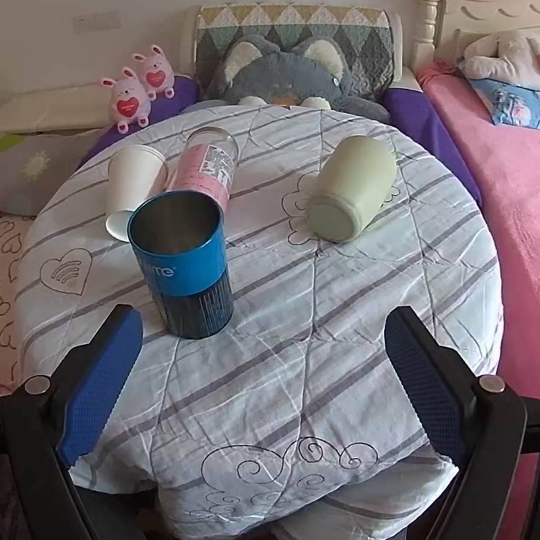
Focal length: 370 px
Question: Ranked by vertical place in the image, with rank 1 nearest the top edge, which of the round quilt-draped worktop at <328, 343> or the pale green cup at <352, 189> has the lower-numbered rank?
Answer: the pale green cup

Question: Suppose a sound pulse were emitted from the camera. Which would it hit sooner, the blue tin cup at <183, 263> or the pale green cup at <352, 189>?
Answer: the blue tin cup

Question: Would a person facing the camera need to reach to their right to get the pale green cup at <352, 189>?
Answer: no

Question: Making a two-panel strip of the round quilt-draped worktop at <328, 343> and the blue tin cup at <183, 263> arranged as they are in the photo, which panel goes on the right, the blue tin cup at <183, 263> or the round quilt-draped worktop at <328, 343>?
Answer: the round quilt-draped worktop

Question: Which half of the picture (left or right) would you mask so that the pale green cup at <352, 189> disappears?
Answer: right

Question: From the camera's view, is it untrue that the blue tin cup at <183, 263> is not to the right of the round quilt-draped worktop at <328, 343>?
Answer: no

